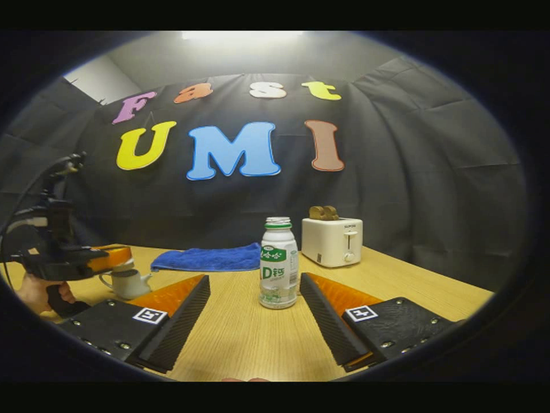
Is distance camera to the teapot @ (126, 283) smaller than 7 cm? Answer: No.
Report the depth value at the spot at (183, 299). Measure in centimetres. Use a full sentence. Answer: The spot at (183, 299) sits 8.6 cm from the camera.
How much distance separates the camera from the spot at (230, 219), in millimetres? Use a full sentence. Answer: The depth of the spot at (230, 219) is 630 mm.
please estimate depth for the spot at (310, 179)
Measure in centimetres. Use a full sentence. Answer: The camera is separated from the spot at (310, 179) by 68.8 cm.
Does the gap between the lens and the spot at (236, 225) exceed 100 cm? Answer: No.
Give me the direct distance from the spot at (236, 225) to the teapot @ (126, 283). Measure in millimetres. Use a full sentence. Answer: The actual distance between the spot at (236, 225) and the teapot @ (126, 283) is close to 473 mm.
